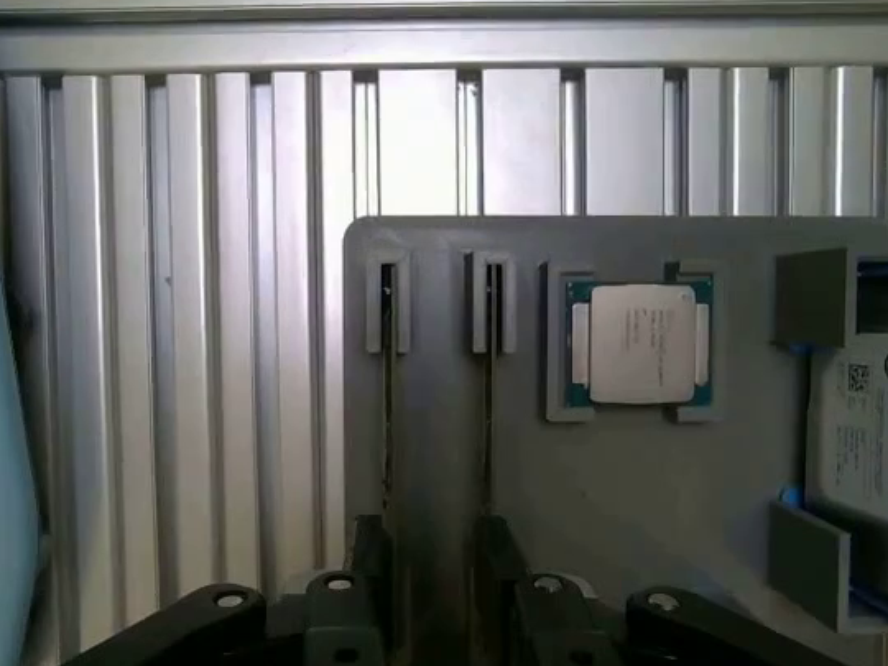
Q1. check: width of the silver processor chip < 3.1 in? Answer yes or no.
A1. yes

